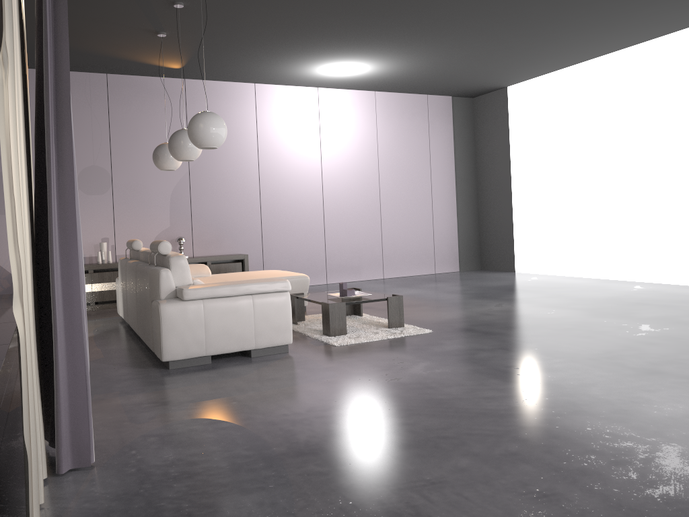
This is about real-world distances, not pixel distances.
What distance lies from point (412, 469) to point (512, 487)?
1.20ft

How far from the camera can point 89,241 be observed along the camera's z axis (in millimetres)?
7628

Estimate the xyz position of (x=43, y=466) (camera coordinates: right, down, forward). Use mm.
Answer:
(-1130, 892, 2237)

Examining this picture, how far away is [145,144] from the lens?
7.95 metres

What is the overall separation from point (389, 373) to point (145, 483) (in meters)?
1.74

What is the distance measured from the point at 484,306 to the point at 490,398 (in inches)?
125

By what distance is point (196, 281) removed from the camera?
443 centimetres

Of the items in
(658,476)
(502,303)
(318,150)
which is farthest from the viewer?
(318,150)

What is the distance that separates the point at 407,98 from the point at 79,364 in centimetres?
818

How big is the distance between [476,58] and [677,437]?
6.27 meters

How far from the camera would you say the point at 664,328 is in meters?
4.61

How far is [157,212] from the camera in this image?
800 centimetres

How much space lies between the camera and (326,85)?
29.5 feet

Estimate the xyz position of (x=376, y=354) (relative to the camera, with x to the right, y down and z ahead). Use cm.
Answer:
(22, 87, 415)

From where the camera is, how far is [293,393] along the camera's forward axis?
3.28 m

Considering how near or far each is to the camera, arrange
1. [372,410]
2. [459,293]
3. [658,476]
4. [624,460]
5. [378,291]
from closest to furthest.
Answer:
1. [658,476]
2. [624,460]
3. [372,410]
4. [459,293]
5. [378,291]

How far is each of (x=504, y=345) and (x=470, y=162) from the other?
6.53 m

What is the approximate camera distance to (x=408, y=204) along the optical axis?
9771mm

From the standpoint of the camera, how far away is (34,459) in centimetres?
192

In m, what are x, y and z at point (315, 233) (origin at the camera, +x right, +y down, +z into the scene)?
(-0.43, 0.06, 9.03)

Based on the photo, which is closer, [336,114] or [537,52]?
[537,52]

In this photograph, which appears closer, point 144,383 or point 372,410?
point 372,410

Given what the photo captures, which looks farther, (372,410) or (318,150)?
(318,150)
